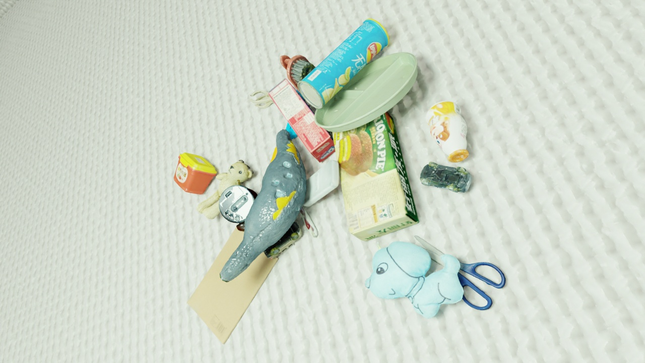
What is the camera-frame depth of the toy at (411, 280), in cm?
76.0
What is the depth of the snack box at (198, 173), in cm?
114.8
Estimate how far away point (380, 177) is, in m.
0.835
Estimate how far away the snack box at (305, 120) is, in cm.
100.3
